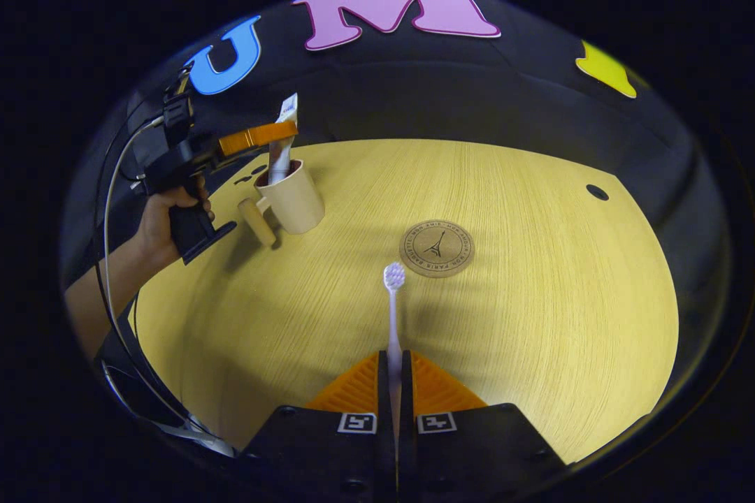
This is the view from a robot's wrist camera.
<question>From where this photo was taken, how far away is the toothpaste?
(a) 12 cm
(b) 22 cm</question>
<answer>(b)</answer>
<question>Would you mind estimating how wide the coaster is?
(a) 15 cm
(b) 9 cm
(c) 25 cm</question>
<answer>(b)</answer>
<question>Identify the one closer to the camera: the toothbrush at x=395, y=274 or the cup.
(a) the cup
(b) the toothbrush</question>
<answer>(b)</answer>
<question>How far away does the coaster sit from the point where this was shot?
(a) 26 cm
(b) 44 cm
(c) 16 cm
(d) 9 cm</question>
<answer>(a)</answer>
